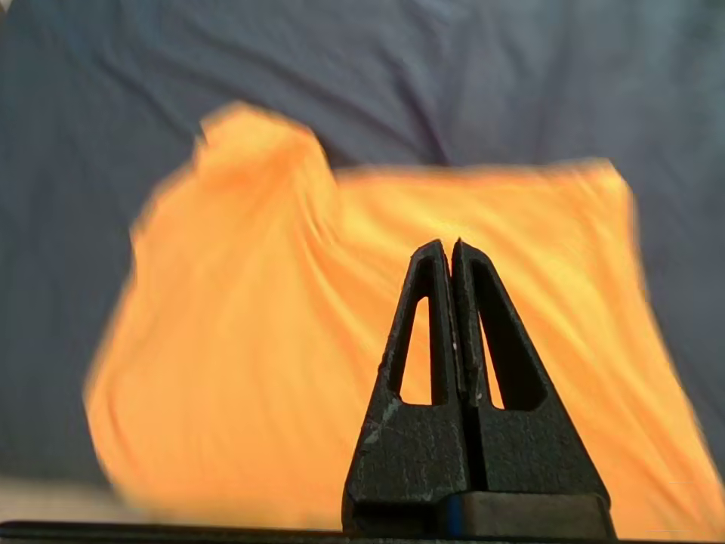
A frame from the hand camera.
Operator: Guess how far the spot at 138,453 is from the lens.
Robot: 473 mm.
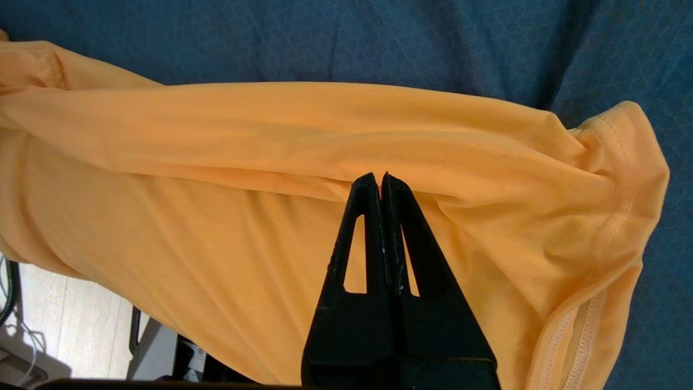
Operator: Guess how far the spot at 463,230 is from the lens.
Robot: 226 mm.
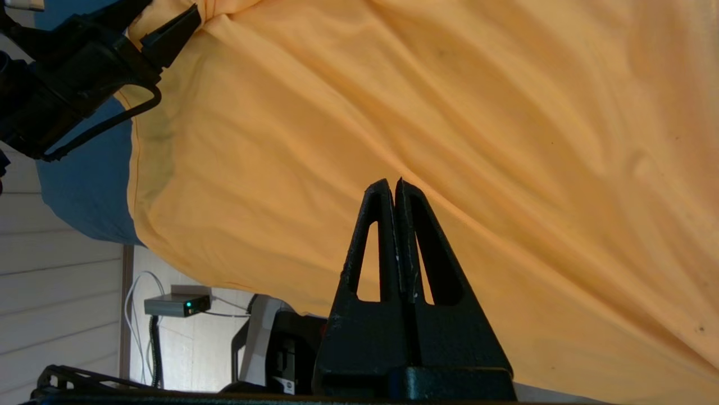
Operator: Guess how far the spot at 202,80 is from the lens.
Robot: 384 mm.
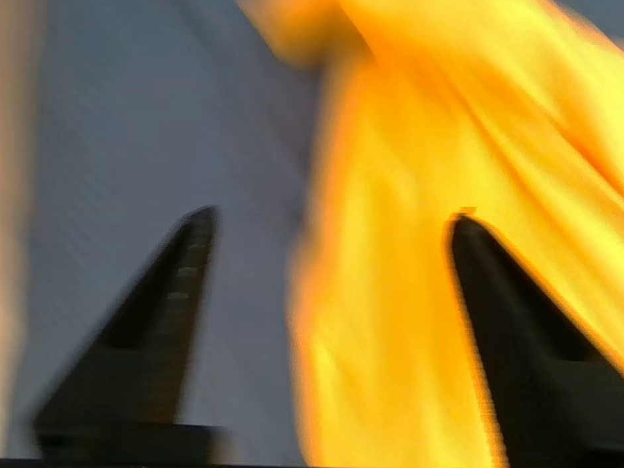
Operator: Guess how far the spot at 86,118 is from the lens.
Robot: 209 mm.
